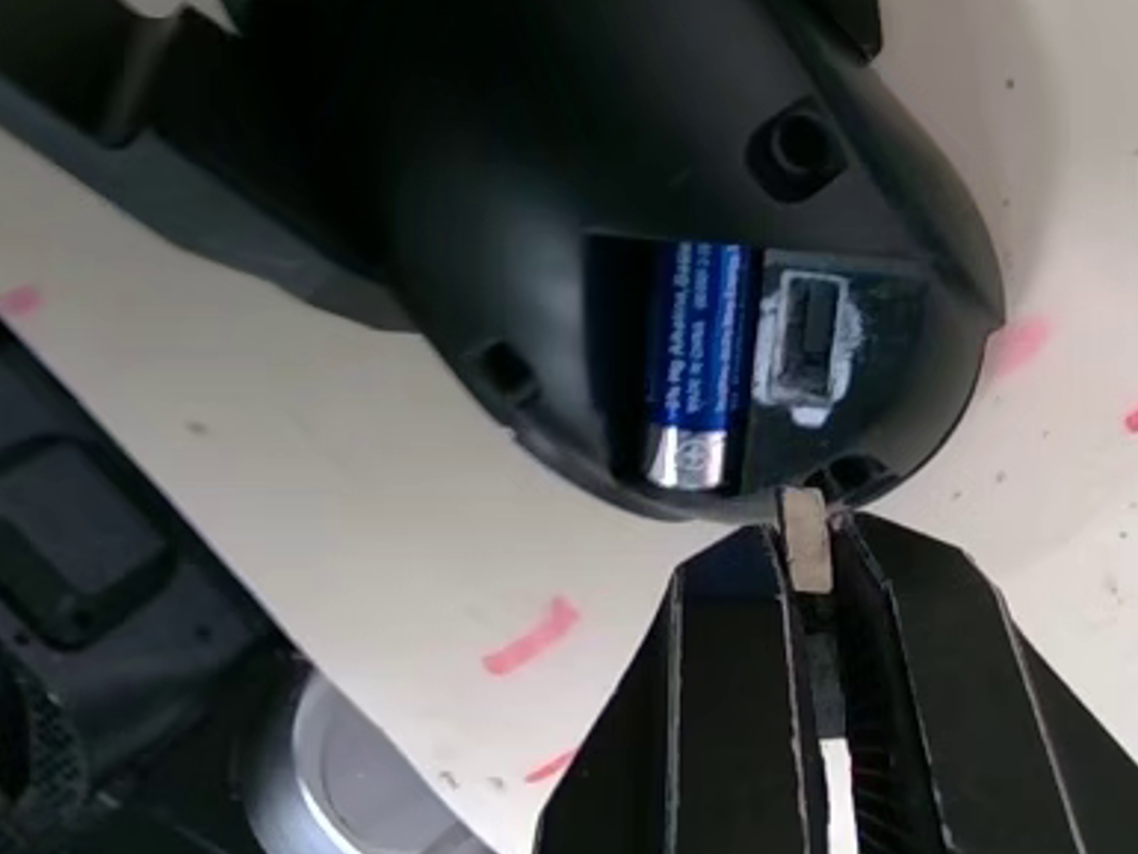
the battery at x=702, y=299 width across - 1.1 cm
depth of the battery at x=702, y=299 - 13.1 cm
